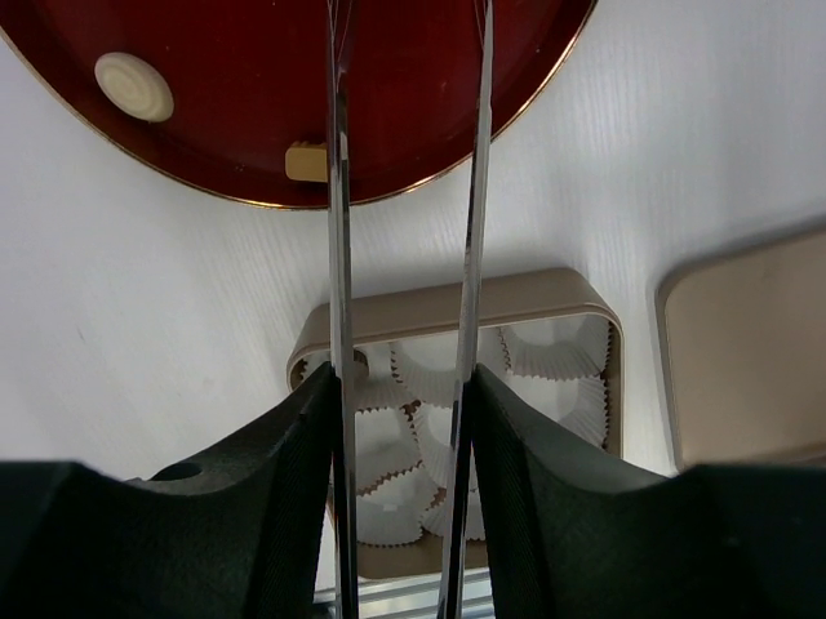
Estimate the cream round candy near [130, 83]'s position minus the fingertip point, component-wise along the camera axes x right, y down, z forward, in millimetres. -> (-138, -133, 101)
